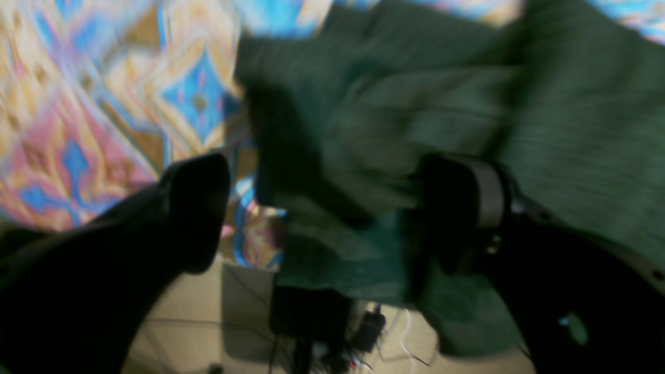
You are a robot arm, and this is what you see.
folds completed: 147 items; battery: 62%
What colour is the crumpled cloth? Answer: The crumpled cloth is dark green.
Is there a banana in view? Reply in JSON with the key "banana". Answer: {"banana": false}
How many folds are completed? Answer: 147 items have been folded.
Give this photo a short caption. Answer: Crumpled fabric on a patterned surface
How far into the scene is the tablecloth seen at [78, 130], counting from the camera? Answer: 137 mm
